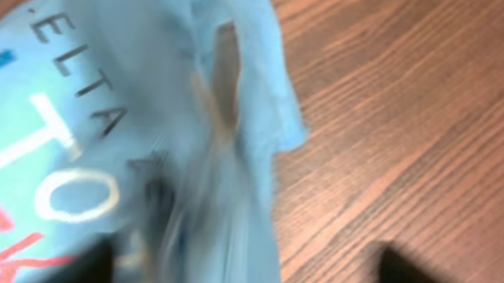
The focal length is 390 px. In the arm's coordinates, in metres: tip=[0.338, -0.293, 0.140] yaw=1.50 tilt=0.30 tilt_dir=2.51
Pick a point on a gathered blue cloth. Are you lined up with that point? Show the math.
Gathered blue cloth: at (98, 119)
Going straight down, the gripper lands at: (210, 136)
Error right in the image ≈ -0.050 m
Error up in the image ≈ 0.016 m
Image right, in the arm's axes = (cos(yaw), sin(yaw)) = (cos(1.50), sin(1.50)) = (0.071, 0.997)
Image up, in the arm's axes = (-sin(yaw), cos(yaw)) = (-0.997, 0.071)
Move = error right × image right + error up × image up = -0.050 × (0.071, 0.997) + 0.016 × (-0.997, 0.071) = (-0.020, -0.049) m
Goal = tip + move = (0.338, -0.293) + (-0.020, -0.049) = (0.318, -0.342) m
Distance to move = √((-0.020)² + (-0.049)²) = 0.053 m
Lined up (within 0.02 m)? 0.053 ≥ 0.02, so no
